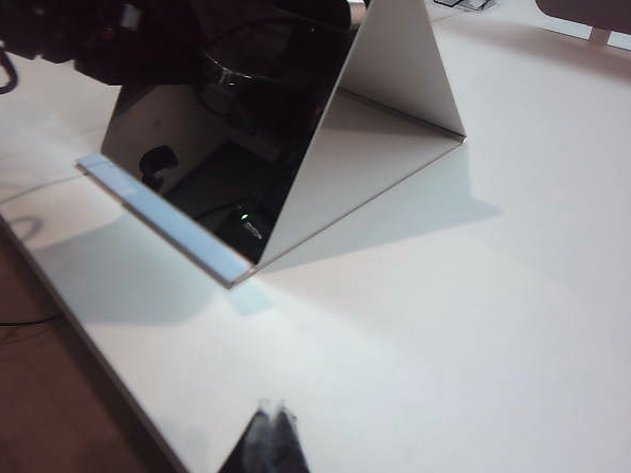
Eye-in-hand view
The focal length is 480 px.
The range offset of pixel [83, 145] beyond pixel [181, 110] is 99 mm.
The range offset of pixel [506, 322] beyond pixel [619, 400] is 36 mm.
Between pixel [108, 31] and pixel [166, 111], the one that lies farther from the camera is pixel [166, 111].
